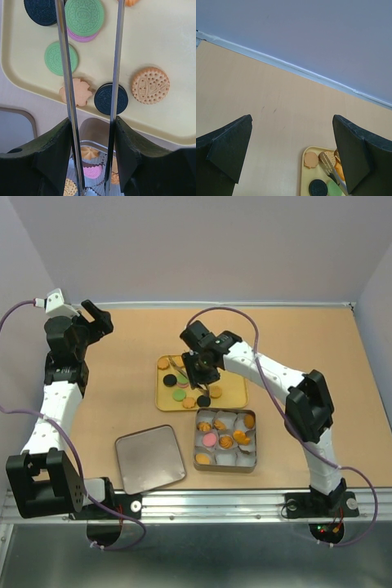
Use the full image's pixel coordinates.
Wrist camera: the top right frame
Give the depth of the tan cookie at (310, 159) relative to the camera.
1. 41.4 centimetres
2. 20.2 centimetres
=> 1. 41.4 centimetres
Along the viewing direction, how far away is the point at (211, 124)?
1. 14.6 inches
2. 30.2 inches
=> 1. 14.6 inches
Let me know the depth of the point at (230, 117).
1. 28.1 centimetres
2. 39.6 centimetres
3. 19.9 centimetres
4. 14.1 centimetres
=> 2. 39.6 centimetres
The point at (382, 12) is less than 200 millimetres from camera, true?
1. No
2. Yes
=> 1. No
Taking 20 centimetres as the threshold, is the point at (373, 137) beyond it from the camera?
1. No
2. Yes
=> 1. No
